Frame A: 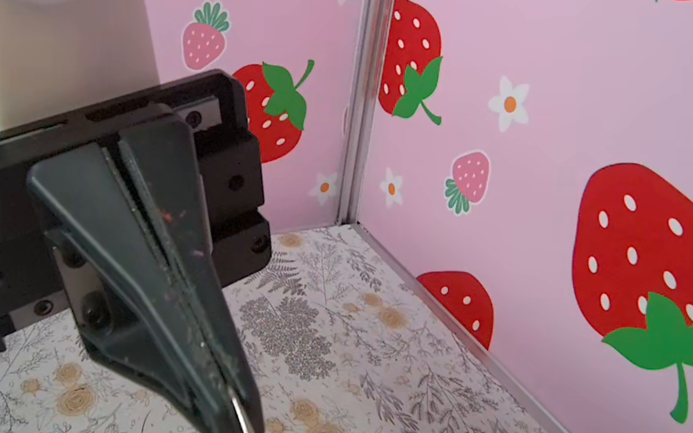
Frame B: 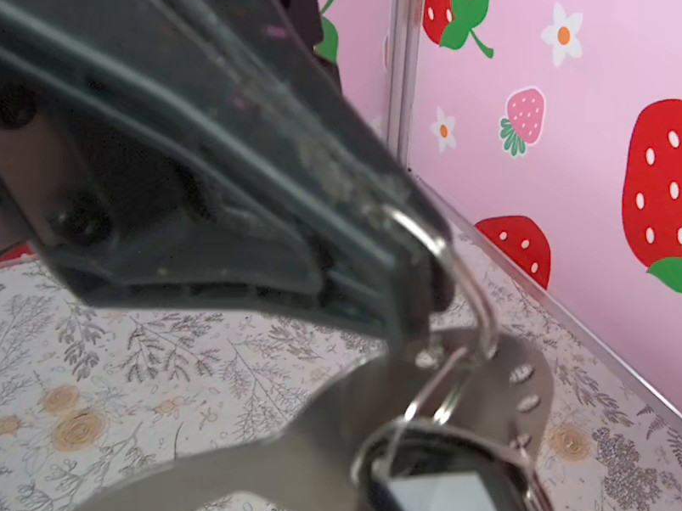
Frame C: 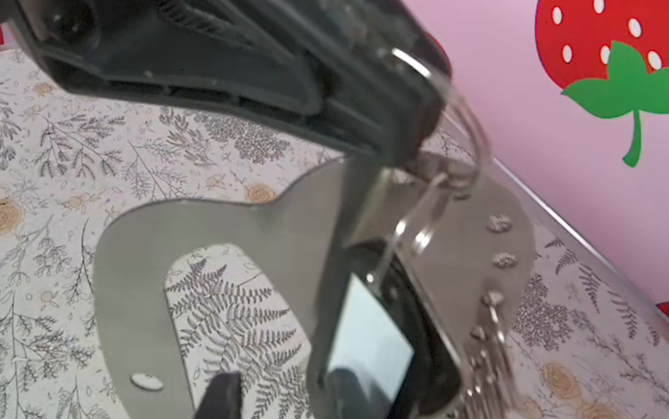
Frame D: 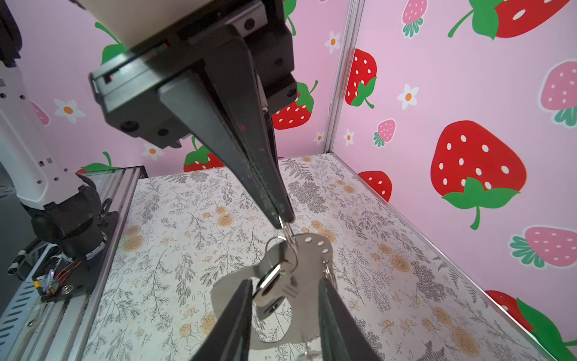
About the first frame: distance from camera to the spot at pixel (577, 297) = 63 cm
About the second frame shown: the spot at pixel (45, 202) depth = 11 cm
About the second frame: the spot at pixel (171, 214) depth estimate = 12 cm
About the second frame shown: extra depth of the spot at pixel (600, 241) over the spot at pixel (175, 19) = 54 cm
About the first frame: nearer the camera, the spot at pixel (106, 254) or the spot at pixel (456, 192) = The spot at pixel (106, 254)
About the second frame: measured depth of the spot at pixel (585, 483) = 49 cm
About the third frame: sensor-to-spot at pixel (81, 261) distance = 51 cm
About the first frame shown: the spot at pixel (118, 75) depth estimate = 16 cm
